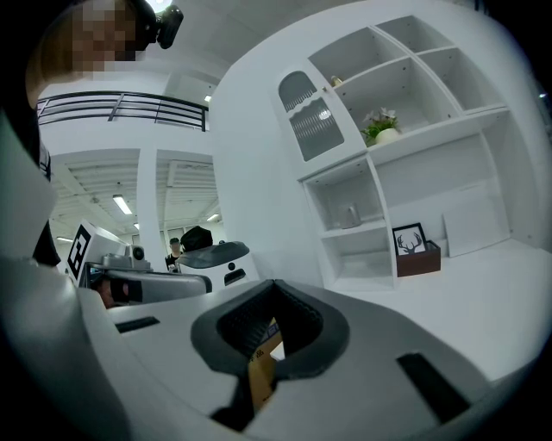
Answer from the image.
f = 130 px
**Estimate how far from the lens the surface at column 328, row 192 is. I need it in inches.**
27.7 inches

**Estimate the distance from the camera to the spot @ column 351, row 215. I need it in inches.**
18.1 inches

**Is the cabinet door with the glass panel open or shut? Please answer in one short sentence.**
The cabinet door with the glass panel is shut.

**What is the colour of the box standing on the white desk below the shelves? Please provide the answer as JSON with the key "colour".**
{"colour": "brown"}

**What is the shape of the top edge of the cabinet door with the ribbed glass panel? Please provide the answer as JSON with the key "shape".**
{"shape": "arched"}

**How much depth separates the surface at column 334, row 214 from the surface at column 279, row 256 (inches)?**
12.9 inches

